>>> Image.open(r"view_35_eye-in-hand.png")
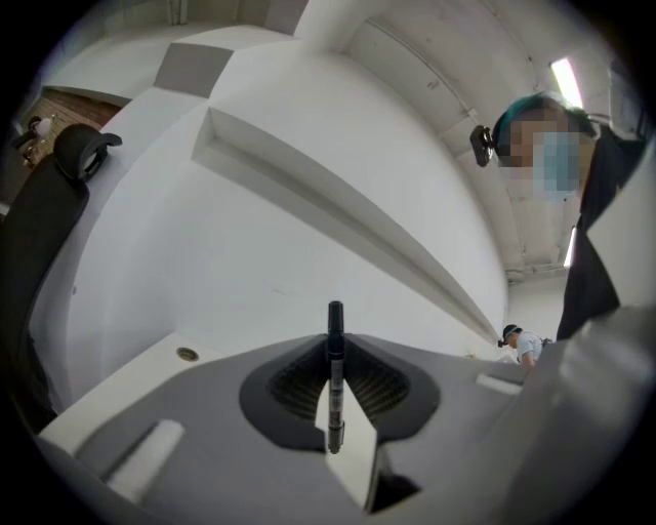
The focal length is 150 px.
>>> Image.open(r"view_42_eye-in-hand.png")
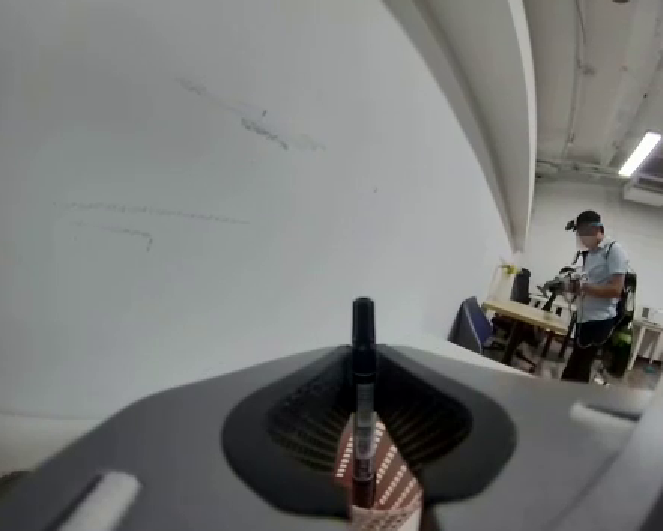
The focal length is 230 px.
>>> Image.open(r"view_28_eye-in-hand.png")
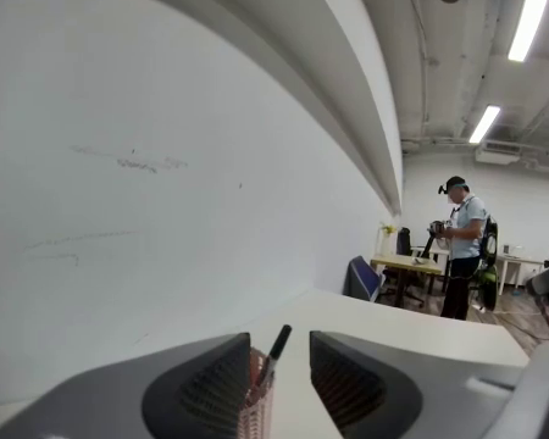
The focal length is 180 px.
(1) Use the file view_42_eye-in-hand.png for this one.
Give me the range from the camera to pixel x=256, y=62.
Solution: 15.6 cm
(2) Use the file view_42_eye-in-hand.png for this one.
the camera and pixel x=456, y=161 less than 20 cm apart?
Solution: no
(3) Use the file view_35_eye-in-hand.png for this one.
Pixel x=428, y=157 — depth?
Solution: 92.6 cm
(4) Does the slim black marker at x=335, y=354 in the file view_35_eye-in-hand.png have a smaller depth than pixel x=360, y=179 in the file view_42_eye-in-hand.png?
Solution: yes
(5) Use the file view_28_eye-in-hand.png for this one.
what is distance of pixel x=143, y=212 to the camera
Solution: 21.8 cm
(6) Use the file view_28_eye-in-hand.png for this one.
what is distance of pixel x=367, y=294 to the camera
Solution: 75.9 cm
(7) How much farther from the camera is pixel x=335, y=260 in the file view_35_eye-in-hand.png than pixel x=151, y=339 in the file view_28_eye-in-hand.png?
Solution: 44.4 cm
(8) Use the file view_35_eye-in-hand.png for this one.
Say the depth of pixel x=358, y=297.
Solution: 67.7 cm
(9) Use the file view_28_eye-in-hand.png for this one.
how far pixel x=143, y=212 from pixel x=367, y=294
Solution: 89.4 cm
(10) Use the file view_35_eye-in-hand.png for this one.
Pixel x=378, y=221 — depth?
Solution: 65.9 cm
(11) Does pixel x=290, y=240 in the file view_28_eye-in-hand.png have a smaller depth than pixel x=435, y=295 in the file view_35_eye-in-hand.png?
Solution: yes
